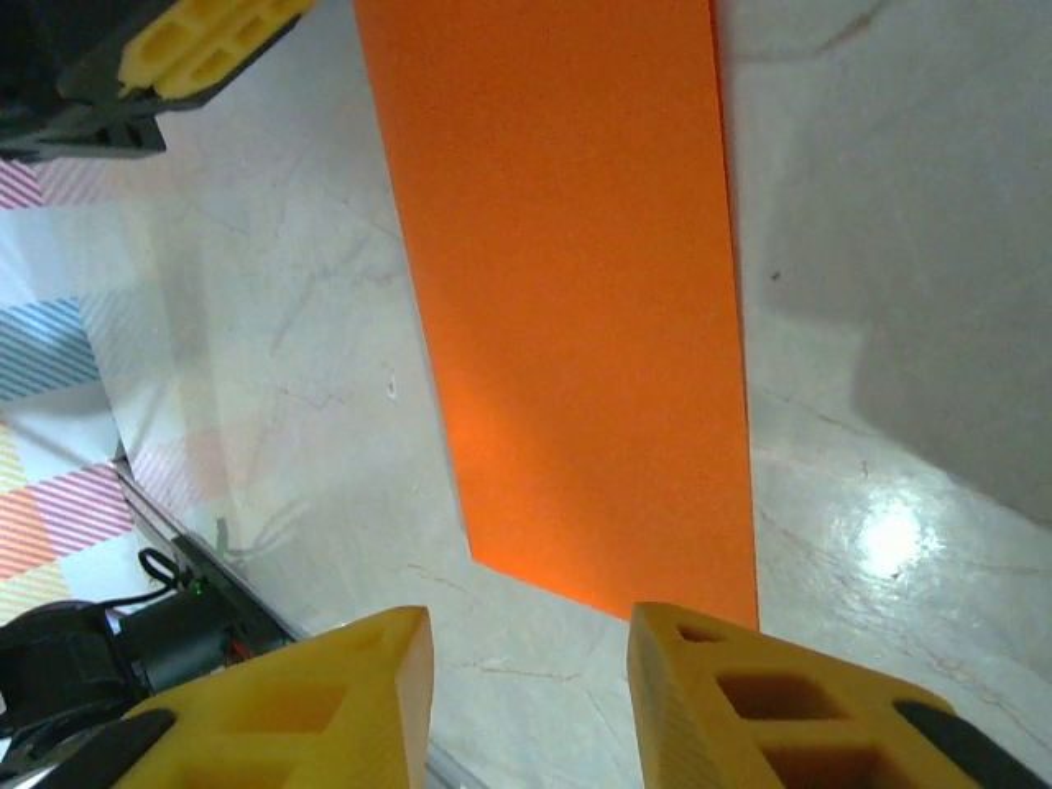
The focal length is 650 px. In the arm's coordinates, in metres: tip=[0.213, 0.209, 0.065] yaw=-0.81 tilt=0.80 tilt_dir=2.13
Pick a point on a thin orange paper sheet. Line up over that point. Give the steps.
Thin orange paper sheet: at (553, 138)
Where the gripper would land: (726, 505)
Error right in the image ~ -0.043 m
Error up in the image ~ 0.072 m
Image right, in the arm's axes = (cos(yaw), sin(yaw)) = (cos(-0.81), sin(-0.81)) = (0.689, -0.724)
Image up, in the arm's axes = (-sin(yaw), cos(yaw)) = (0.724, 0.689)
Move = error right * image right + error up * image up = -0.043 * (0.689, -0.724) + 0.072 * (0.724, 0.689) = (0.023, 0.081) m
Goal = tip + move = (0.213, 0.209) + (0.023, 0.081) = (0.236, 0.290) m
Length of the move = sqrt(0.023**2 + 0.081**2) = 0.084 m
Lined up before moving (within 0.02 m)? 0.084 >= 0.02, so no
